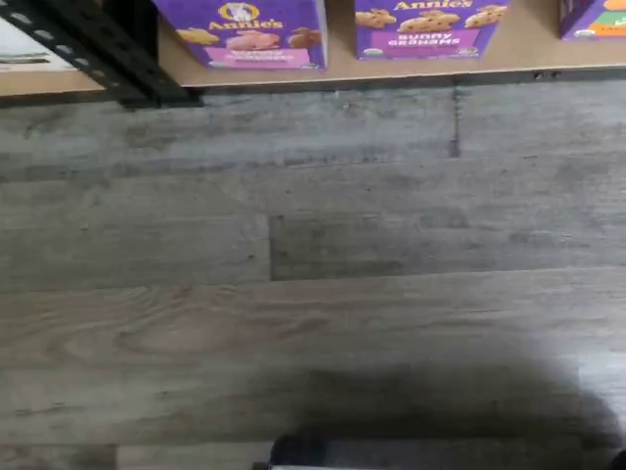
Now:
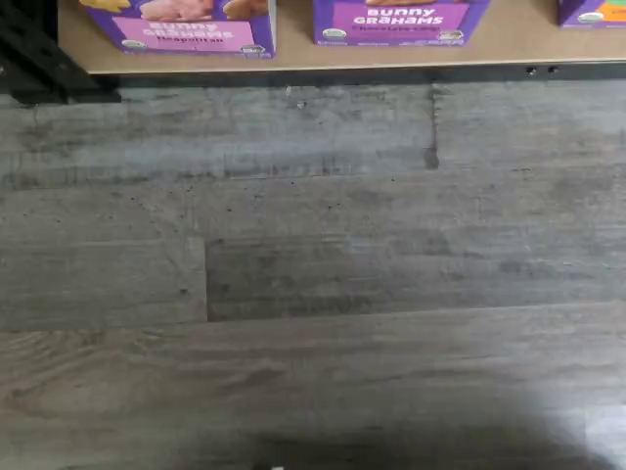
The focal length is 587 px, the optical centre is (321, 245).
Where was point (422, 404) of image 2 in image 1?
[442, 349]
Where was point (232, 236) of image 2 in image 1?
[290, 213]
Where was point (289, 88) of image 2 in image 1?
[337, 93]
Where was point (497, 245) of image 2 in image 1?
[507, 220]
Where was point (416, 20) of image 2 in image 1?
[437, 41]
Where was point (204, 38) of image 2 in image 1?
[272, 60]
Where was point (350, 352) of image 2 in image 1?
[385, 307]
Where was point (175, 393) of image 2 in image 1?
[246, 336]
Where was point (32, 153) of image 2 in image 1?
[134, 148]
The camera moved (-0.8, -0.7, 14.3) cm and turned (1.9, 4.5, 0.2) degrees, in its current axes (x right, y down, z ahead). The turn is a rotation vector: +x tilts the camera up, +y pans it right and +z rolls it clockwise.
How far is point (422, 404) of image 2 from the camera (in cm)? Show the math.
Match in image 1: (442, 349)
Lens distortion: small
Without the rotation = (442, 349) rotated by (-1.9, -4.5, -0.2) degrees = (396, 367)
Disparity in y = 367 − 404 = -37 px
Pixels from centre = 367 − 245 = 122 px
Depth = (focal length × move down − pixels from centre × move ahead) ÷ disparity = (587 × (-0.7) − 122 × 14.3) ÷ (-37) = (-410.9 − 1744.6) ÷ (-37) = -2155.5 ÷ (-37) = 58.3 cm
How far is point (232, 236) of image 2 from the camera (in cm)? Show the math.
Match in image 1: (290, 213)
Lens distortion: small
Without the rotation = (290, 213) rotated by (-1.9, -4.5, -0.2) degrees = (243, 233)
Disparity in x = 243 − 232 = 11 px
Pixels from centre = 243 − 321 = -78 px
Depth = (focal length × move right − pixels from centre × move ahead) ÷ disparity = (587 × (-0.8) − (-78) × 14.3) ÷ 11 = (-469.6 − (-1115.4)) ÷ 11 = 645.8 ÷ 11 = 58.7 cm
